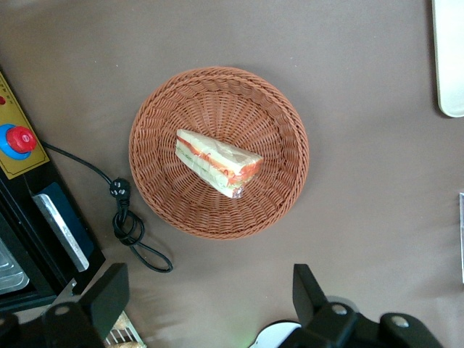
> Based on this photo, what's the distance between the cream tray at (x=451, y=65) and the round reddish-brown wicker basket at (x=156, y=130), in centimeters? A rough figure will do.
48 cm
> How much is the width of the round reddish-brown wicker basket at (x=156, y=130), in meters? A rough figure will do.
0.29 m
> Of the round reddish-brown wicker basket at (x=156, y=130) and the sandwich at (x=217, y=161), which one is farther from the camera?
The round reddish-brown wicker basket
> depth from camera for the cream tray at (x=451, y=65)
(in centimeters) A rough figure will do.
44 cm
